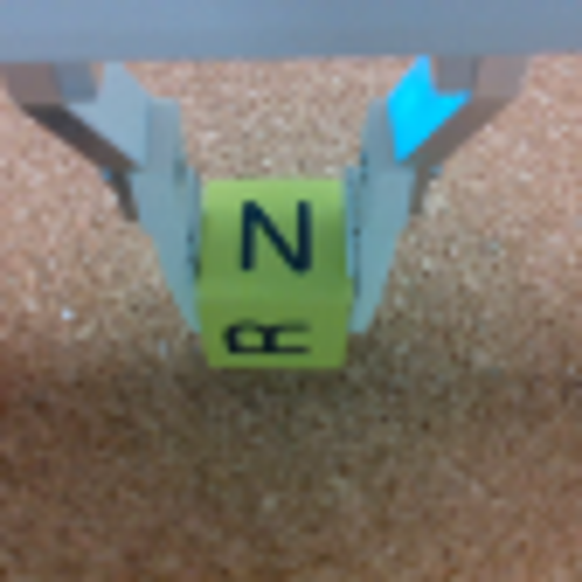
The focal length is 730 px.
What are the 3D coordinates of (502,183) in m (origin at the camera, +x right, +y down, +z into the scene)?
(0.068, -0.036, 0.243)

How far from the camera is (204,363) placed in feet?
0.679

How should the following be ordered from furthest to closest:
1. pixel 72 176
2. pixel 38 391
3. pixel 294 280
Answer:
pixel 72 176
pixel 38 391
pixel 294 280

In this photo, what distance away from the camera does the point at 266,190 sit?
7.17 inches

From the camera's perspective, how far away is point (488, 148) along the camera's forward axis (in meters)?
0.252

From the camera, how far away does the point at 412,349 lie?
8.22 inches

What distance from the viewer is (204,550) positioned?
0.588 feet

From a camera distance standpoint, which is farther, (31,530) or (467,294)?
(467,294)

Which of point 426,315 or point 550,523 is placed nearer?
point 550,523

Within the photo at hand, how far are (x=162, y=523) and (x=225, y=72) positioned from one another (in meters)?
0.167

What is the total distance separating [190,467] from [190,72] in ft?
0.503

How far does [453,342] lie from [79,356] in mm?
107

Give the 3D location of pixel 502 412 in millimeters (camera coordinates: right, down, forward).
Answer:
(55, 33, 198)

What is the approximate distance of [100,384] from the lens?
0.667 feet

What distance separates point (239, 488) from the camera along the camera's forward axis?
0.614 feet

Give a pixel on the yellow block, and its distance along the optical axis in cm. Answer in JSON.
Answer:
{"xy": [273, 308], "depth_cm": 17.7}

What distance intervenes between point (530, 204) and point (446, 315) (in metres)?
0.053

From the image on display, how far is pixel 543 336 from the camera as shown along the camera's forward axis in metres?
0.211
